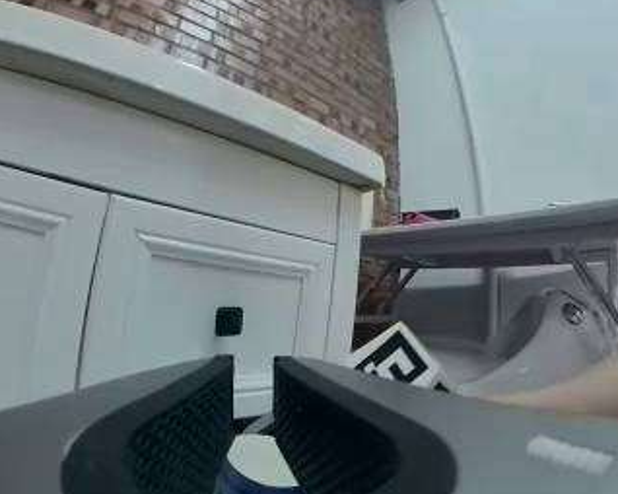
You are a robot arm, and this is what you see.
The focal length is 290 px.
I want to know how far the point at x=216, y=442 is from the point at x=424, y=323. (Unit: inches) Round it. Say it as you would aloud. forty-eight inches
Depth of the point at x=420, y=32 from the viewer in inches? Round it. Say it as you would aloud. fifty-seven inches
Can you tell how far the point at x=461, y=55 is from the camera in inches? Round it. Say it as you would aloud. fifty inches
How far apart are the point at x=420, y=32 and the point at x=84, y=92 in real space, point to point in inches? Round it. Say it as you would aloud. seventy-three inches
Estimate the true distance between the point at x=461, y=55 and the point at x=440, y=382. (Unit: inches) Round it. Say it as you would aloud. sixty-five inches
